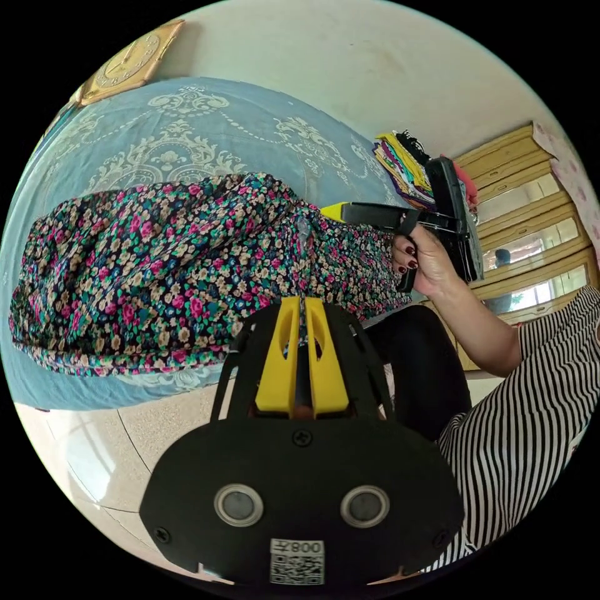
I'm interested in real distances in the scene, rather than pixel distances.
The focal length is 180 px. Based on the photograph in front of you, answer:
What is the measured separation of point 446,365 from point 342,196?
1.797 ft

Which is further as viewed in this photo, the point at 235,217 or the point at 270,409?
the point at 235,217

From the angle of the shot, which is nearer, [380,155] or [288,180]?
[288,180]

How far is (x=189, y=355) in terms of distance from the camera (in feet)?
0.529

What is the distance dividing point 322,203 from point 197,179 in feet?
0.971

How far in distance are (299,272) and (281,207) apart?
120mm

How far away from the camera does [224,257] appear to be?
241mm

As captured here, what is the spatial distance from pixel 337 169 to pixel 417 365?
66.2cm

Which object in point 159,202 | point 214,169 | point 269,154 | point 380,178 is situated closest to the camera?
point 159,202

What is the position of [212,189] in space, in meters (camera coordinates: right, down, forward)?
(-0.139, -0.180, 0.216)

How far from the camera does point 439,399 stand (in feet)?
0.965

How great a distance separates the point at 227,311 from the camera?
0.735 ft

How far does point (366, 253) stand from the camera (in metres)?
0.416

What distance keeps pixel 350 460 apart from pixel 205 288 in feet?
0.789

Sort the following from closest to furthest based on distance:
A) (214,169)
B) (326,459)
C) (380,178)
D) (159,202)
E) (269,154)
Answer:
(326,459) < (159,202) < (214,169) < (269,154) < (380,178)

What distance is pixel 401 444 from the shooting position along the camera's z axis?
1.66 inches

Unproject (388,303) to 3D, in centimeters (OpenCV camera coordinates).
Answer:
(21.0, -0.7, 39.8)

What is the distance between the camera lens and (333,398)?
6.5 centimetres

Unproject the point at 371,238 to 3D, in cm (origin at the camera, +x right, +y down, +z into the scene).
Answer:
(18.4, -17.9, 42.4)

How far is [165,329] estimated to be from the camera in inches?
6.96

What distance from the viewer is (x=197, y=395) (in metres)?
0.709

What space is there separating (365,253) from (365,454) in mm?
437

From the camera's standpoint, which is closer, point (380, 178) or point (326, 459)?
point (326, 459)
